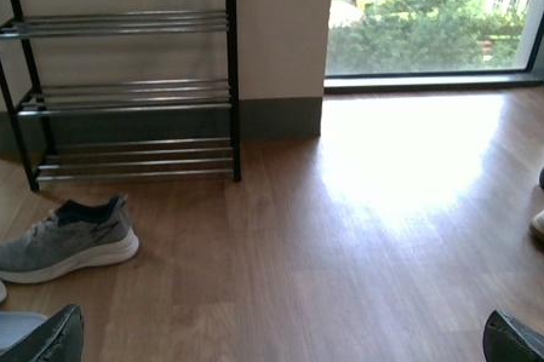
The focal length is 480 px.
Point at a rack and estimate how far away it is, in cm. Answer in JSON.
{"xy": [178, 156], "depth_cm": 128.7}
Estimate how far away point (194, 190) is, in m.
1.136
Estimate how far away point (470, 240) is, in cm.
97.3
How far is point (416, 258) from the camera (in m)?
0.922
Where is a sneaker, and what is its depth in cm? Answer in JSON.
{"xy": [79, 235], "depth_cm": 85.9}
